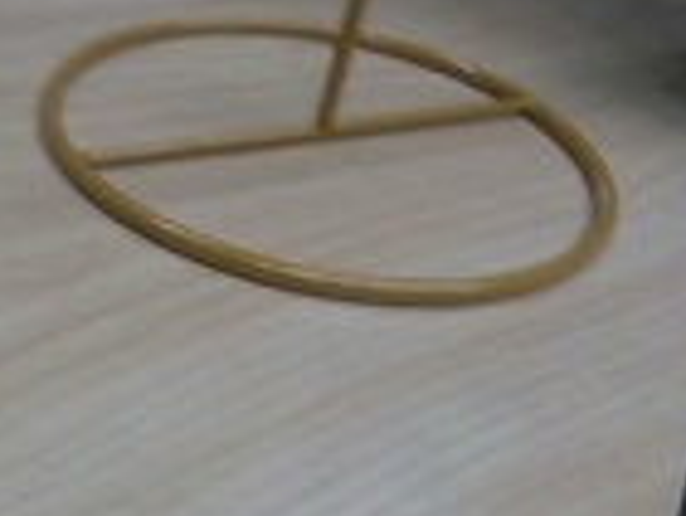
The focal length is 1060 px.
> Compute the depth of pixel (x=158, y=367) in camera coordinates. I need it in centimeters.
21 cm.
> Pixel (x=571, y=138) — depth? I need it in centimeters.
34 cm.
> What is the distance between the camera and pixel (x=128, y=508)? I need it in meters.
0.18 m.
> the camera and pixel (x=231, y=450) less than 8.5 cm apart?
No.
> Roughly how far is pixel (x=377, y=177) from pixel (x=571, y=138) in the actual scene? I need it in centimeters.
7 cm.
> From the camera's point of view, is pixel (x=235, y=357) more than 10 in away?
No.
